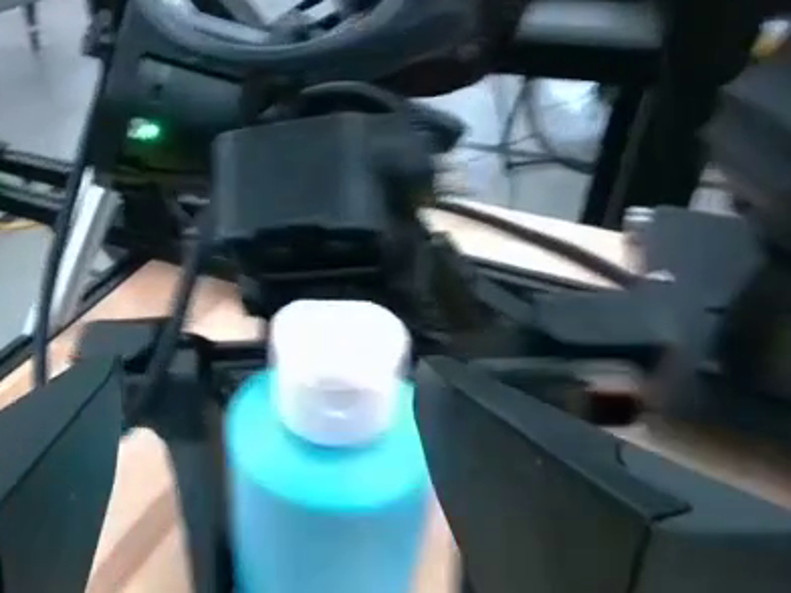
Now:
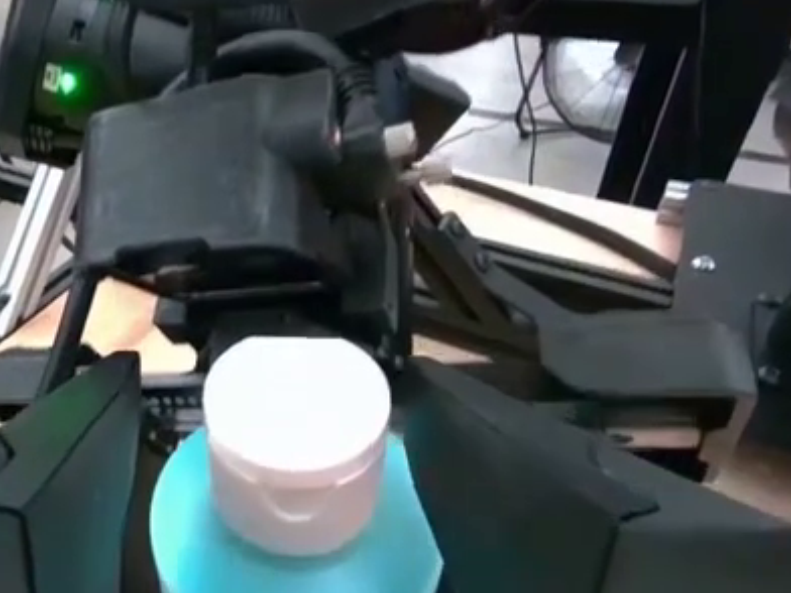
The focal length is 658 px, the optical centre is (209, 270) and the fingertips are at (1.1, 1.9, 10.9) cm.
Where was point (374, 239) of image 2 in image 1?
[410, 239]
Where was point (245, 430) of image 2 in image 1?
[309, 354]
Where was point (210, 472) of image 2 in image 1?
[279, 388]
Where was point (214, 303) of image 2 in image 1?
[290, 282]
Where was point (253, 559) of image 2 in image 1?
[301, 450]
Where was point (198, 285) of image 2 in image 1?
[280, 267]
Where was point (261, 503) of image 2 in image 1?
[313, 403]
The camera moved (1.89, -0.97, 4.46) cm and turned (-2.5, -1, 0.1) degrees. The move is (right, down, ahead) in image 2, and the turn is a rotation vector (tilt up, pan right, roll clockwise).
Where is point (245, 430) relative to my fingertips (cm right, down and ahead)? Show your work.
Match in image 1: (309, 354)
Lens distortion: small
With the camera's turn undone = (309, 354) rotated by (2.5, 1, -0.1) degrees = (320, 325)
Disparity in y = 325 - 430 = -105 px
Pixels from centre = 325 - 270 = 55 px
Depth = (focal length × move down - pixels from centre × move ahead) / disparity = (658 × (-0.97) - 55 × 4.46) / (-105) = (-638.26 - 245.3) / (-105) = -883.56 / (-105) = 8.4 cm
Right of the camera = (x - centre x) × depth / focal length = (245 - 209) × 8.4 / 658 = 0.5 cm
Down from the camera = (y - centre y) × depth / focal length = (430 - 270) × 8.4 / 658 = 2.0 cm
Offset = (right, down, depth) - fingertips = (0.5, 2.0, 8.4) - (1.1, 1.9, 10.9) = (-0.6, 0.1, -2.5) cm
Between the fingers? yes
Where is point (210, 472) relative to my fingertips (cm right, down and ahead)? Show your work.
Match in image 1: (279, 388)
Lens distortion: small
With the camera's turn undone = (279, 388) rotated by (2.5, 1, -0.1) degrees = (290, 359)
Disparity in y = 359 - 472 = -113 px
Pixels from centre = 359 - 270 = 89 px
Depth = (focal length × move down - pixels from centre × move ahead) / disparity = (658 × (-0.97) - 89 × 4.46) / (-113) = (-638.26 - 396.94) / (-113) = -1035.2 / (-113) = 9.2 cm
Right of the camera = (x - centre x) × depth / focal length = (210 - 209) × 9.2 / 658 = 0.0 cm
Down from the camera = (y - centre y) × depth / focal length = (472 - 270) × 9.2 / 658 = 2.8 cm
Offset = (right, down, depth) - fingertips = (0.0, 2.8, 9.2) - (1.1, 1.9, 10.9) = (-1.1, 0.9, -1.7) cm
Between the fingers? yes
